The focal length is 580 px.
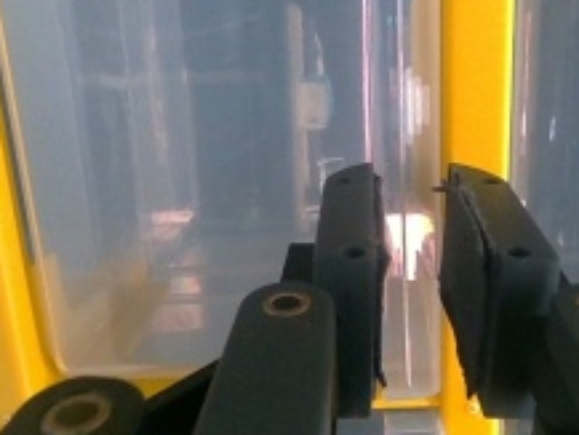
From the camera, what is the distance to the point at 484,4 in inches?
3.76

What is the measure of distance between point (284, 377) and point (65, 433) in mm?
22

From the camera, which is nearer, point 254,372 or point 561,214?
point 254,372

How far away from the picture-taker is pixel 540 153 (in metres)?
0.173

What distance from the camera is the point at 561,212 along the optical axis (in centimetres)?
17.6

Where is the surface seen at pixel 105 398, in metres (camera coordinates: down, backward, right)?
(0.019, -0.066, -0.019)

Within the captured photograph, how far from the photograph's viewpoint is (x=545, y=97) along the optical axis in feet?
0.552

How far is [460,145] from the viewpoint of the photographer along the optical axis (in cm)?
10.7

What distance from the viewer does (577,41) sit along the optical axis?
16.3cm

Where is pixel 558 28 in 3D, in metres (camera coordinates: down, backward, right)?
(-0.057, -0.163, 0.081)

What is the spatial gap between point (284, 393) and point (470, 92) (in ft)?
0.223

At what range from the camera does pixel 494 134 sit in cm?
10.5

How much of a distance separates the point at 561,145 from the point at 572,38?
32 millimetres

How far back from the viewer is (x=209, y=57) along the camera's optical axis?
16.3 cm

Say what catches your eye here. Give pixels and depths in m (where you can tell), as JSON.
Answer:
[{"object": "yellow rail", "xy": [473, 41], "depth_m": 0.098}, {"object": "drawer", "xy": [198, 81]}]

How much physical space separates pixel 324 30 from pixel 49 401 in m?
0.120

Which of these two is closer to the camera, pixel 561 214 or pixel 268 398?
pixel 268 398
